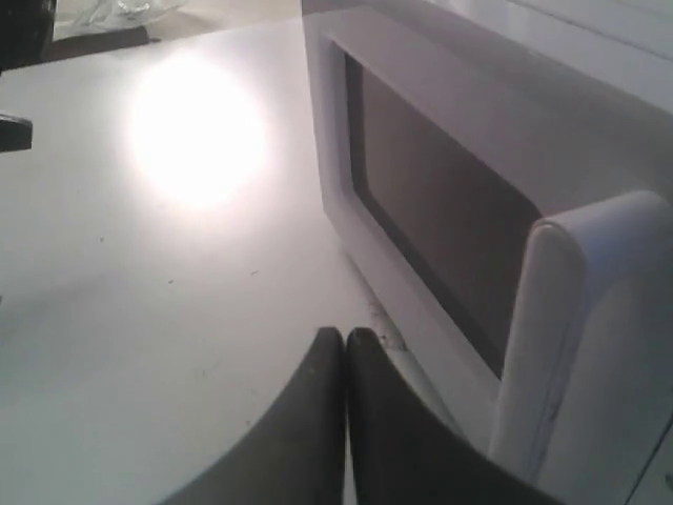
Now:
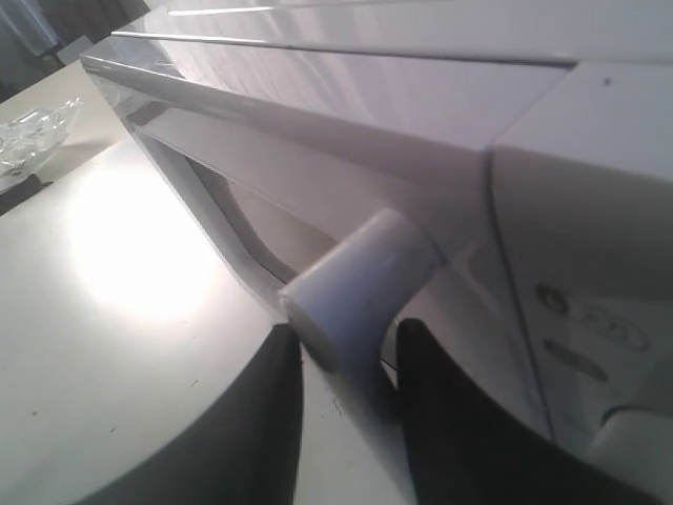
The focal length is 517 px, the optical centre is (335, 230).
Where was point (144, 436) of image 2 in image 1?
[180, 298]
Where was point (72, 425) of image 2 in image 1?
[115, 269]
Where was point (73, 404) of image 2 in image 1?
[119, 253]
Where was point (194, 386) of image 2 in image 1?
[231, 274]
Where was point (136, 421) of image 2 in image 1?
[174, 284]
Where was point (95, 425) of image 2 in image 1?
[137, 276]
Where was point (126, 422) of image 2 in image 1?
[166, 282]
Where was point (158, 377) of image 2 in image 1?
[200, 257]
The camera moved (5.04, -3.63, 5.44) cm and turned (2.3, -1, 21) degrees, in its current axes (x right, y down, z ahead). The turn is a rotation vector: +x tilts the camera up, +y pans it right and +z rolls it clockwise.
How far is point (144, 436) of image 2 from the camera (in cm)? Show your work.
Same point in image 1: (180, 298)
Lens distortion: small
With the camera's turn undone = (180, 298) rotated by (-2.3, 1, -21) degrees = (227, 368)
Disparity in x = 227 - 144 = 83 px
Pixels from centre = 227 - 335 = -108 px
Depth = (focal length * move right - pixels from centre * move ahead) / disparity = (517 * 5.04 - (-108) * 5.44) / 83 = (2605.68 - (-587.52)) / 83 = 3193.2 / 83 = 38.5 cm
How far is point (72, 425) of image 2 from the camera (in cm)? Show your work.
Same point in image 1: (115, 269)
Lens distortion: small
With the camera's turn undone = (115, 269) rotated by (-2.3, 1, -21) degrees = (156, 364)
Disparity in x = 156 - 72 = 84 px
Pixels from centre = 156 - 335 = -179 px
Depth = (focal length * move right - pixels from centre * move ahead) / disparity = (517 * 5.04 - (-179) * 5.44) / 84 = (2605.68 - (-973.76)) / 84 = 3579.44 / 84 = 42.6 cm
